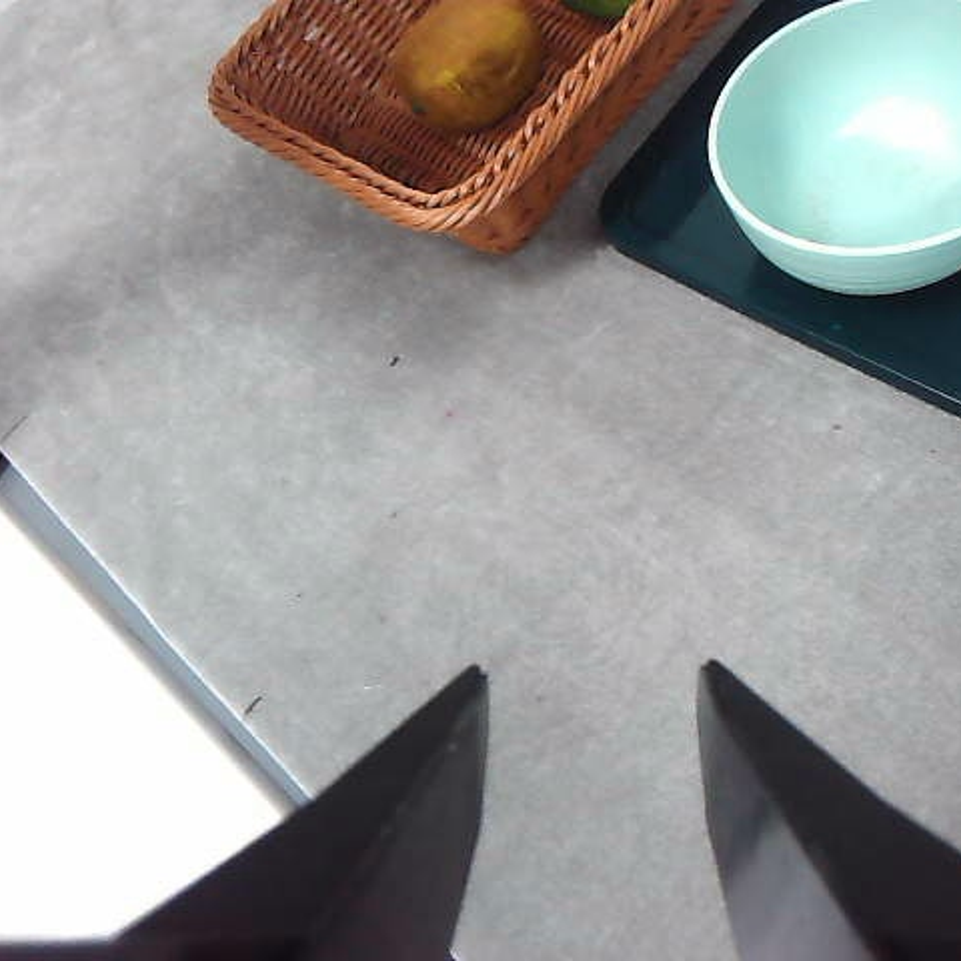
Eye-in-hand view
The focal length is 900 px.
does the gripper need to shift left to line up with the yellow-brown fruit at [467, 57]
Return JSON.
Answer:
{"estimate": true}
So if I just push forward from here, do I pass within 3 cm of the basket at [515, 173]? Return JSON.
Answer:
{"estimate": false}
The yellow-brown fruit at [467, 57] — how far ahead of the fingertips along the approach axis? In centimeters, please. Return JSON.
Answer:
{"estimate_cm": 34.1}
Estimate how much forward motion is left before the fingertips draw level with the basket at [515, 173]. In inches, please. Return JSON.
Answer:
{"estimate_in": 10.5}
